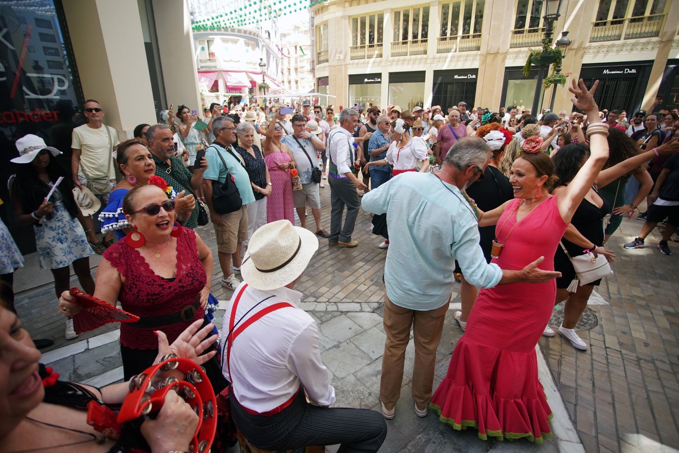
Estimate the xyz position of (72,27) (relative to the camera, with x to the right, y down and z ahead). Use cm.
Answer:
(-450, -335, 561)

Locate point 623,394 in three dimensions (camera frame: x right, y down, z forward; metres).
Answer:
(2.40, 1.42, 2.81)

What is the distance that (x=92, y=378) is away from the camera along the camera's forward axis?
2.93 meters

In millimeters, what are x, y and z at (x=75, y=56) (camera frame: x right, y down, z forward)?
(-4551, -2937, 5750)

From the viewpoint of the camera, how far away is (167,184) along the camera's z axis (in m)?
3.20

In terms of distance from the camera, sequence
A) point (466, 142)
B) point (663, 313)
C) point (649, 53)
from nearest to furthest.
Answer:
point (466, 142) → point (663, 313) → point (649, 53)

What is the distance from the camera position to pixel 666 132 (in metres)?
8.02

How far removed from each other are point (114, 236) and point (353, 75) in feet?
90.8

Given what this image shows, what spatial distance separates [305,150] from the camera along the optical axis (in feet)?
18.3

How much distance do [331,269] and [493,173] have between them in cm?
264

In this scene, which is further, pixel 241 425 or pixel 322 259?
pixel 322 259

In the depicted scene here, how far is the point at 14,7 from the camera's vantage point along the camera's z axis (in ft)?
16.2

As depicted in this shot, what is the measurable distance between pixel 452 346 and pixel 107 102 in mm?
6587

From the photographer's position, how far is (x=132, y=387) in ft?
3.64

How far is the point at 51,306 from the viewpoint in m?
4.05

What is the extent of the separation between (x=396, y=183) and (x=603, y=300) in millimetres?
3736

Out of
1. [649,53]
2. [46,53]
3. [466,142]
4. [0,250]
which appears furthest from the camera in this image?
[649,53]

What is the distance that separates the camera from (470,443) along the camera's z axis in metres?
2.38

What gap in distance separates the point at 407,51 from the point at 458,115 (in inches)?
807

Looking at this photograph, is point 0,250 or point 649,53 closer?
point 0,250

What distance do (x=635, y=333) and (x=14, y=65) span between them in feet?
29.5

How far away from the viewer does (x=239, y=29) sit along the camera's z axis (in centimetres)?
3928
